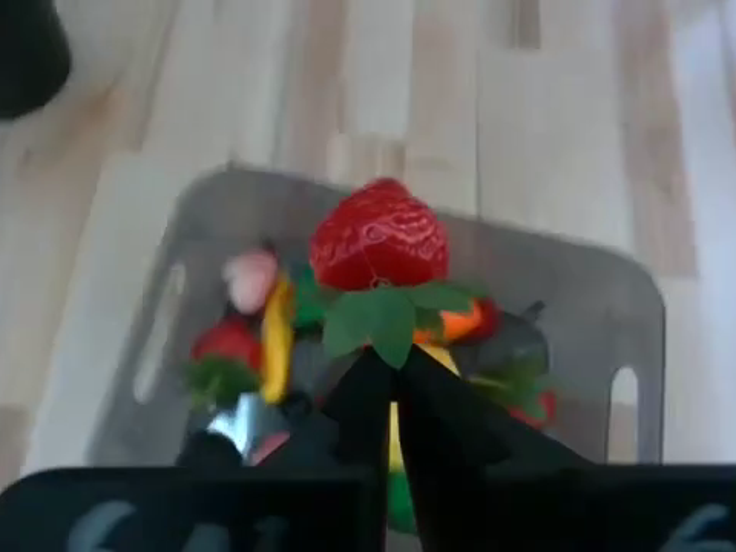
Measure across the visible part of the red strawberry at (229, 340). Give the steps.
Real size: about 2.8 cm
Endpoints: (203, 335), (261, 348)
Size in pixels = sqrt((261 - 203)^2 + (348 - 335)^2) = 59 px
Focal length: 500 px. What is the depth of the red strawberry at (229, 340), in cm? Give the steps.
Distance = focal length * real size / size in pixels = 500 * 2.8 / 59 = 23.7 cm
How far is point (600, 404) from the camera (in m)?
0.264
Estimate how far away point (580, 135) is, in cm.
31.7
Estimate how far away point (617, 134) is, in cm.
31.9
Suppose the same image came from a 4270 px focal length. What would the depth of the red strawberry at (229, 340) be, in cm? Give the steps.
Distance = focal length * real size / size in pixels = 4270 * 2.8 / 59 = 202.6 cm
